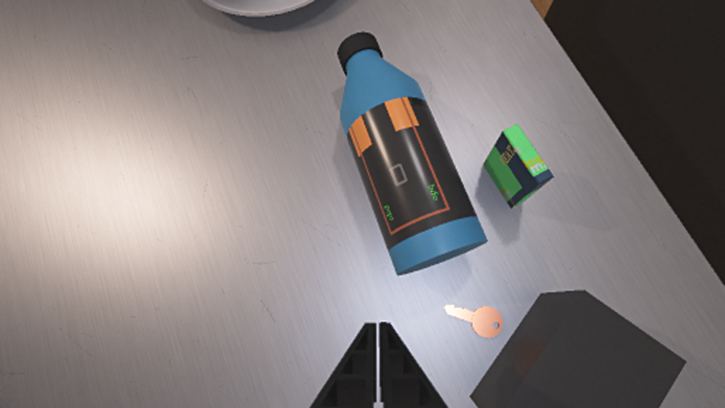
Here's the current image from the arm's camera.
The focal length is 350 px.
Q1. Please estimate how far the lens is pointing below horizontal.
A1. 73 degrees

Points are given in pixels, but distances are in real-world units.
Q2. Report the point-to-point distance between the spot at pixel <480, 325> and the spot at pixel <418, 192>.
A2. 0.101 m

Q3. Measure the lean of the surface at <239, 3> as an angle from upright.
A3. 67 degrees

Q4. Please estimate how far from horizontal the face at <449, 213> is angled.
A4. 18 degrees

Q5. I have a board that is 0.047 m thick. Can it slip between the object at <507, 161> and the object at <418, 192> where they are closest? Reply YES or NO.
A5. NO

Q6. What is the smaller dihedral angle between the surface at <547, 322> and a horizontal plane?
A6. 90 degrees

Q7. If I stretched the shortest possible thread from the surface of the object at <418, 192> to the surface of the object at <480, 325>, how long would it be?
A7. 0.028 m

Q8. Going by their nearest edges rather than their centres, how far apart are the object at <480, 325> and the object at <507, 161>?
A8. 0.070 m

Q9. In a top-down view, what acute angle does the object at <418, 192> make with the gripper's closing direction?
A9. 71 degrees

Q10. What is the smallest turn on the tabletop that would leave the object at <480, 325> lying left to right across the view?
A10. 11 degrees

